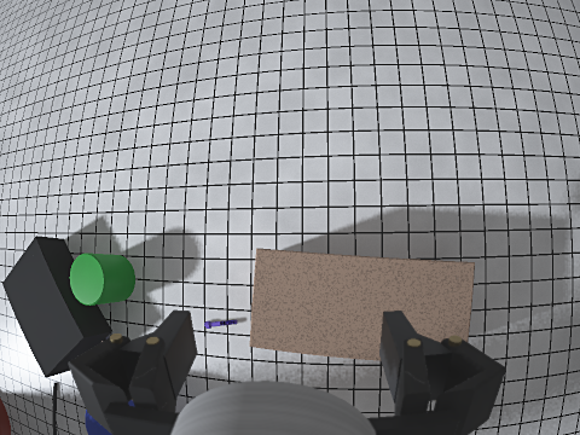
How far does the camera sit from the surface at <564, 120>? 9.6 in
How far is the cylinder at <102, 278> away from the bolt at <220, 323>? 4.0 in
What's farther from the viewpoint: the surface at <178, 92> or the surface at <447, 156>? The surface at <178, 92>
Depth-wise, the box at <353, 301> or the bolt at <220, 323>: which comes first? The box
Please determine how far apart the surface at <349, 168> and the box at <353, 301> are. 4.4 in
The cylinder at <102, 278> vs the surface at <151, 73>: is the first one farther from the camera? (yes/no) No
